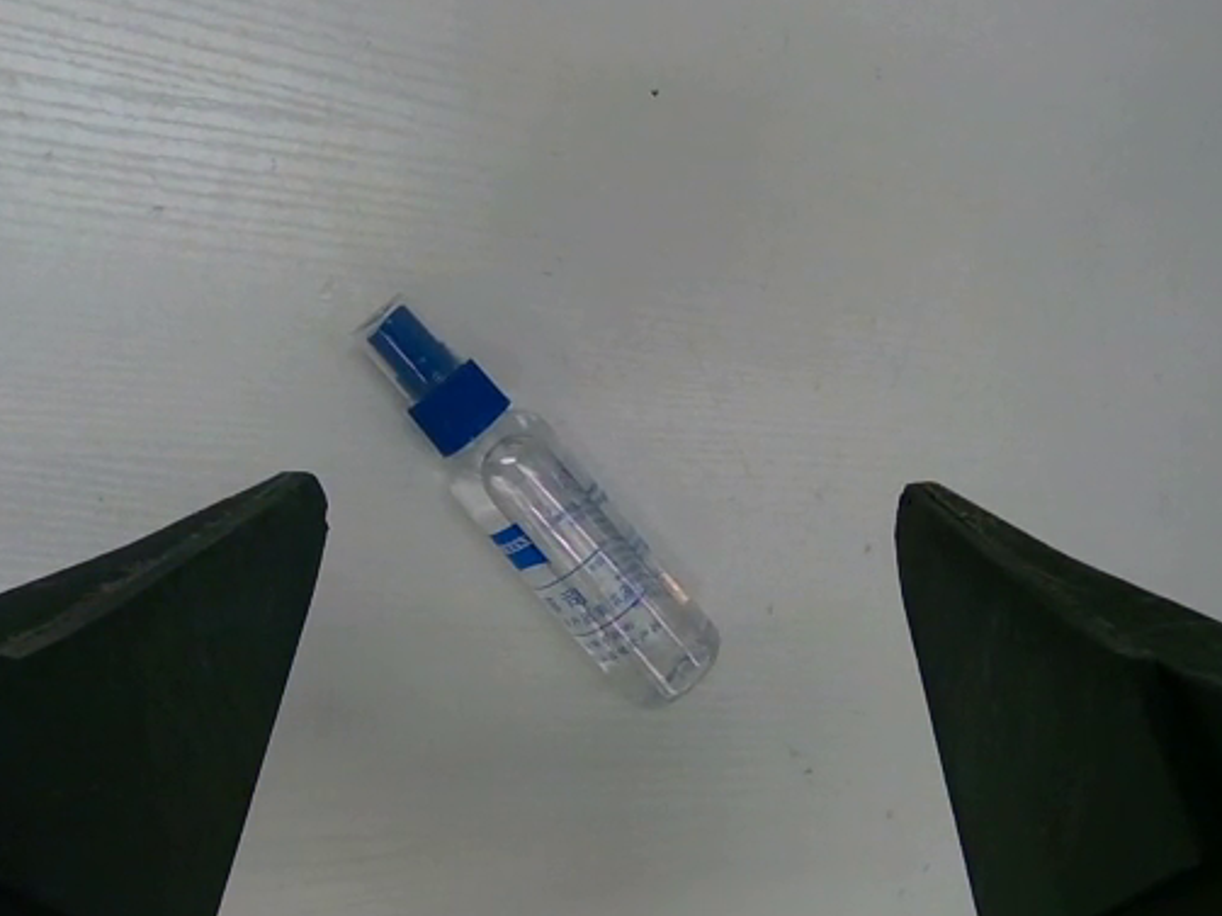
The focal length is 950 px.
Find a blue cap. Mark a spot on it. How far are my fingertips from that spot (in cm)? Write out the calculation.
Where the fingertips would meet: at (604, 497), depth ≈ 14.9 cm
Blue cap: at (450, 392), depth ≈ 24.3 cm
Forward = object depth - fingertip depth = 24.3 - 14.9 = 9.4 cm
Right of the fingertips ≈ -4.3 cm
Down from the fingertips ≈ -1.6 cm
Total distance = sqrt(forward^2 + right^2 + down^2) = sqrt(9.4^2 + (-4.3)^2 + (-1.6)^2) = 10.5 cm
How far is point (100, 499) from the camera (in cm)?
23.4
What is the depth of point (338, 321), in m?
0.25
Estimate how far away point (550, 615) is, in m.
0.27
